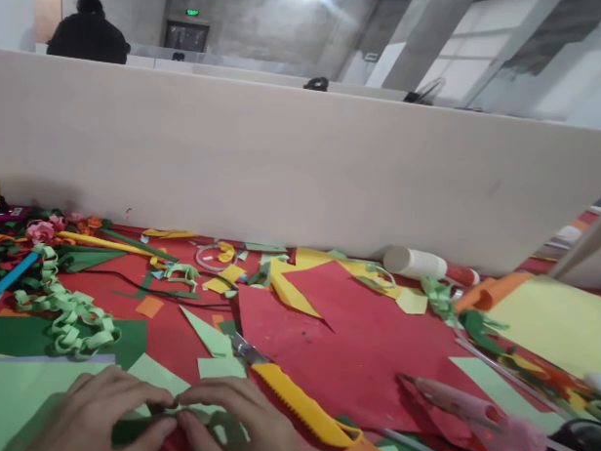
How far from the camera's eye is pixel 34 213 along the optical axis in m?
0.45

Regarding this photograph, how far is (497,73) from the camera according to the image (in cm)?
565.5

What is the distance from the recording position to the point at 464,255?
87.8cm

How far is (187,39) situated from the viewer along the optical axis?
483.2 cm

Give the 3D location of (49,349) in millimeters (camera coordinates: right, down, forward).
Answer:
(-295, 207, 326)

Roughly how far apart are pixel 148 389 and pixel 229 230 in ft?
1.37

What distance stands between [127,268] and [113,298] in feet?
0.24

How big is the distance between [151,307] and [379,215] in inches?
19.71

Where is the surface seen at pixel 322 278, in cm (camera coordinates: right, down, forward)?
(2.9, 12.4, 64.8)

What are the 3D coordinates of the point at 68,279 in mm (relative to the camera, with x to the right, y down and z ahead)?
(-357, 126, 420)

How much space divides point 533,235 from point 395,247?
29.0 centimetres

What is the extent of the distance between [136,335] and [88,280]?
0.463 feet

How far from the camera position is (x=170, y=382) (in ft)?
1.22

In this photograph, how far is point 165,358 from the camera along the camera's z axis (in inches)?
15.39

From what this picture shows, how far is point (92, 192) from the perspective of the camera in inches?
20.00

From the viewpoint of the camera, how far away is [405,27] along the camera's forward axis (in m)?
3.91

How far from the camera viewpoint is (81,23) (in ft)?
4.49
